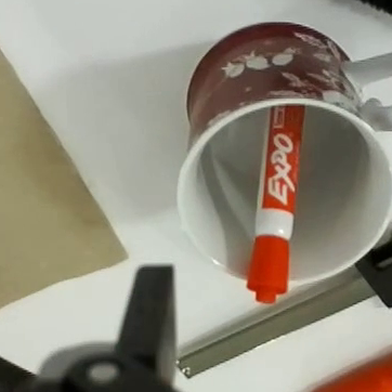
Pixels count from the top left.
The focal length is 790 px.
depth from camera for the cup at column 238, row 70
[centimeters] Number only.
35.0

Length of the straight line joining the surface at column 294, row 107 and the cup at column 238, row 70? [centimeters] Number only.
3.4

Please report the distance between the lens and the surface at column 294, row 107. [centimeters] Number only.
36.5

What's the spatial distance between the surface at column 377, row 329 and the surface at column 365, row 176? [centimeters] Number only.
15.8

